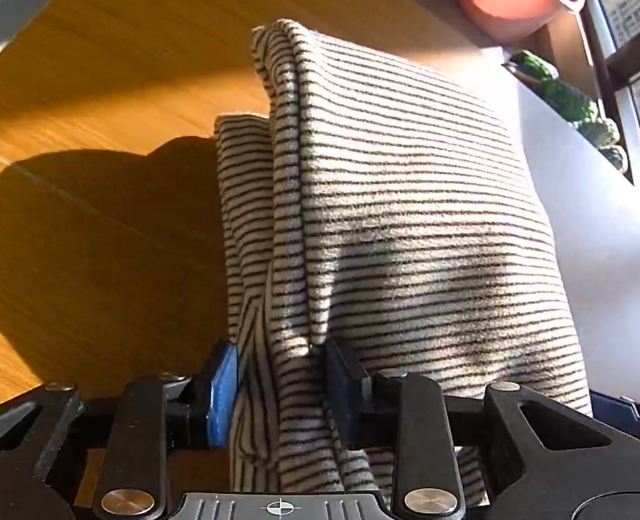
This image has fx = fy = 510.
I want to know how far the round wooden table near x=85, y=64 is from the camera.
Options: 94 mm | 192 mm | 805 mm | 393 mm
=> 192 mm
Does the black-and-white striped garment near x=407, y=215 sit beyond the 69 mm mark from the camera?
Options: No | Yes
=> Yes
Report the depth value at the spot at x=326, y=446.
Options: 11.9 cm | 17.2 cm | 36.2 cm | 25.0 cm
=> 11.9 cm
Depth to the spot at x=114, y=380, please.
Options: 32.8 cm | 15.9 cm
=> 15.9 cm
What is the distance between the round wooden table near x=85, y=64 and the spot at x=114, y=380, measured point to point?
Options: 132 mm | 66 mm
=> 132 mm
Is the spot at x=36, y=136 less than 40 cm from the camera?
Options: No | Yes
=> Yes
